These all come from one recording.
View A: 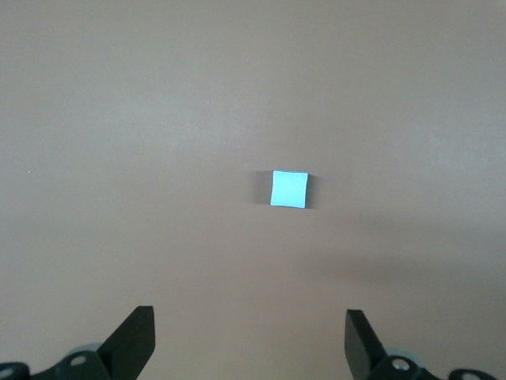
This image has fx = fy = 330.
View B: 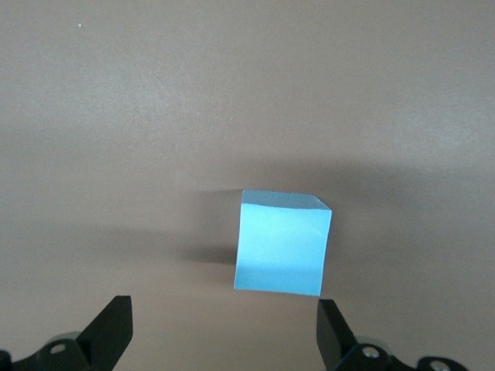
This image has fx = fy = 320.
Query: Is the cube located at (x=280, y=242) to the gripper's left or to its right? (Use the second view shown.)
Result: To grasp the cube located at (x=280, y=242), the jaws have to slide right.
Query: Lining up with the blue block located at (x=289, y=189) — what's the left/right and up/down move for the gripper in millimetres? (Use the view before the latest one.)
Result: To center the blue block located at (x=289, y=189) on the tool axis, the gripper moves 42 mm right and 54 mm up.
